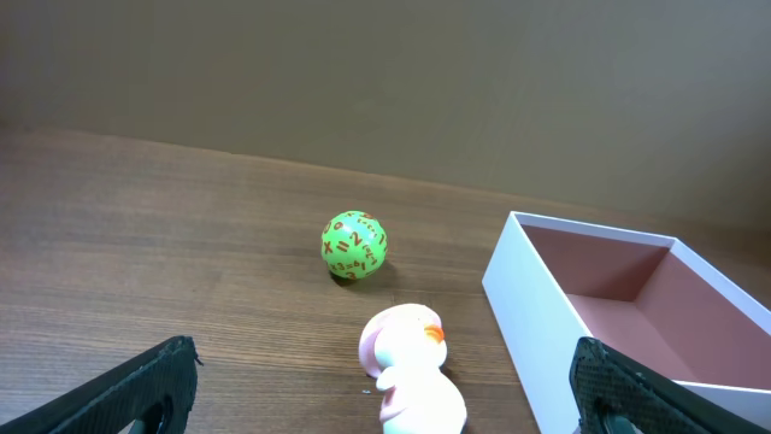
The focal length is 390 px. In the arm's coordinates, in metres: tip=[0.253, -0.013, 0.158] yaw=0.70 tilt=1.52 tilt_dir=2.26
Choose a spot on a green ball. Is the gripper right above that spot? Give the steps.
Green ball: at (354, 240)
Spot straight below the gripper: below the image
Offset right in the image: about -0.007 m
Offset up in the image: about 0.229 m
Image right, in the arm's axes = (cos(yaw), sin(yaw)) = (cos(0.70), sin(0.70)) = (0.765, 0.644)
Image up, in the arm's axes = (-sin(yaw), cos(yaw)) = (-0.644, 0.765)
Move = offset right * image right + offset up * image up = -0.007 * (0.765, 0.644) + 0.229 * (-0.644, 0.765) = (-0.153, 0.171) m
Target = tip + move = (0.253, -0.013) + (-0.153, 0.171) = (0.100, 0.158) m
Distance to move = sqrt((-0.153)^2 + 0.171^2) = 0.229 m
Lined up (within 0.02 m)? 0.229 >= 0.02, so no
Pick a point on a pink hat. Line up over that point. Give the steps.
Pink hat: at (405, 311)
Spot straight below the gripper: below the image
Offset right in the image: about 0.039 m
Offset up in the image: about 0.154 m
Image right, in the arm's axes = (cos(yaw), sin(yaw)) = (cos(0.70), sin(0.70)) = (0.765, 0.644)
Image up, in the arm's axes = (-sin(yaw), cos(yaw)) = (-0.644, 0.765)
Move = offset right * image right + offset up * image up = 0.039 * (0.765, 0.644) + 0.154 * (-0.644, 0.765) = (-0.069, 0.143) m
Target = tip + move = (0.253, -0.013) + (-0.069, 0.143) = (0.184, 0.130) m
Distance to move = sqrt((-0.069)^2 + 0.143^2) = 0.159 m
Lined up already (within 0.02 m)? 0.159 >= 0.02, so no
